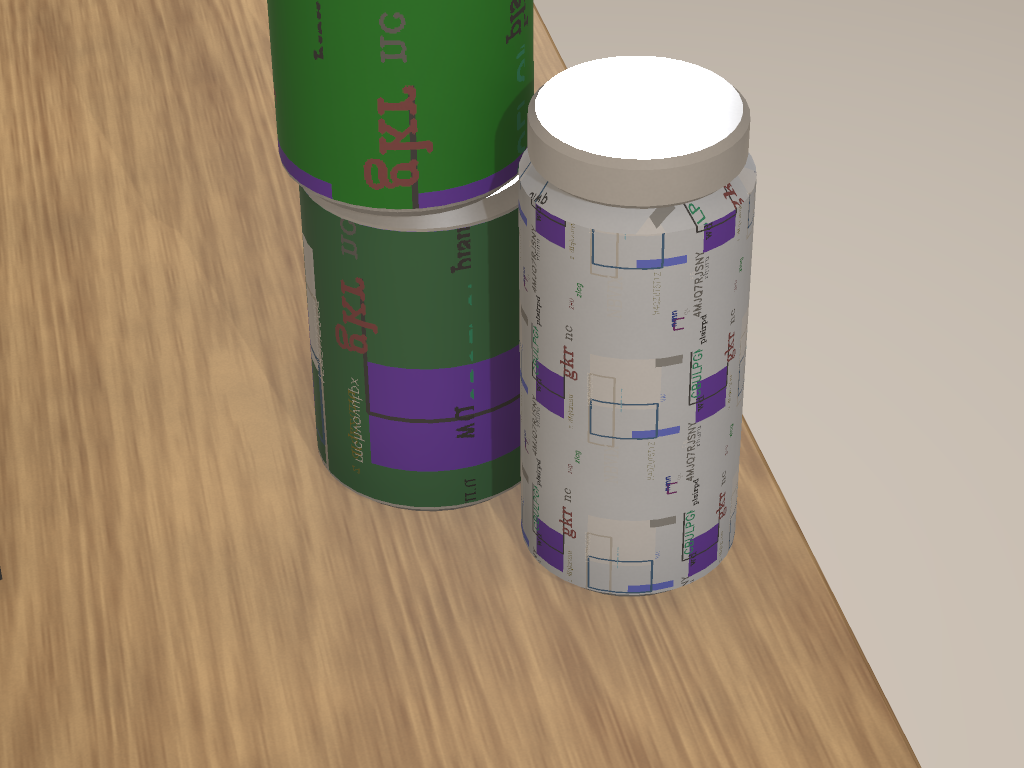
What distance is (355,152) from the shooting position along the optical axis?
25.86 inches

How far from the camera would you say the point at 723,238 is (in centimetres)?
63.6

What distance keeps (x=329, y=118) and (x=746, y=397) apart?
4.754ft

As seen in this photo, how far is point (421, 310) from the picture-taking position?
2.265 feet

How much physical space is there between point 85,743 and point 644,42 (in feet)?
6.608

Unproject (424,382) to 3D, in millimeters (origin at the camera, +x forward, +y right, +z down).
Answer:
(705, -26, 0)

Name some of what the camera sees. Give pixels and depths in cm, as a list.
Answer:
- can (416,350): 69.9 cm

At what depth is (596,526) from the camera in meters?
0.686

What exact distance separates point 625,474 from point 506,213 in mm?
82

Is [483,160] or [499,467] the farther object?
[499,467]

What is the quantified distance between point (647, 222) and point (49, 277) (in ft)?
0.978

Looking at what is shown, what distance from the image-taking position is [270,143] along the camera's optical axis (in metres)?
0.920

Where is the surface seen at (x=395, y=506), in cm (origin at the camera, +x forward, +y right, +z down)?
(73.5, -3.6, 3.8)

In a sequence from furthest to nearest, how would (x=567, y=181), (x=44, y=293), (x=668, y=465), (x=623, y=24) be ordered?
(x=623, y=24) → (x=44, y=293) → (x=668, y=465) → (x=567, y=181)

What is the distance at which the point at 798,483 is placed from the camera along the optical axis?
1.982 m

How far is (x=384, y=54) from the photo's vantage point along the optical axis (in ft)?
2.089

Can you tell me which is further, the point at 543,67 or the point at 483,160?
the point at 543,67

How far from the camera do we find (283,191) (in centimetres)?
89.2
